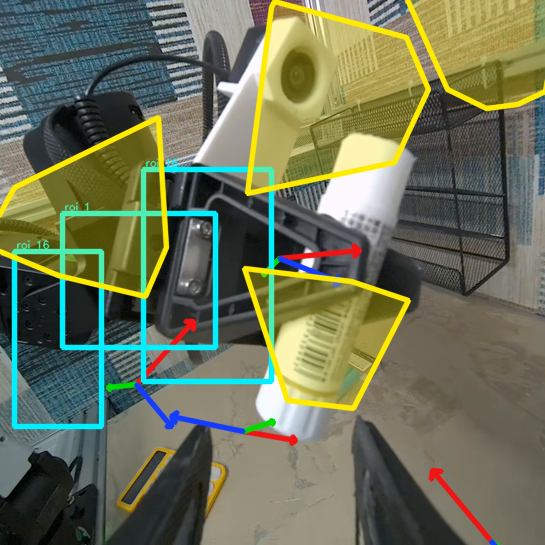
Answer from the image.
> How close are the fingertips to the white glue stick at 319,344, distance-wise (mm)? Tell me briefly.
About 32 mm straight-line.
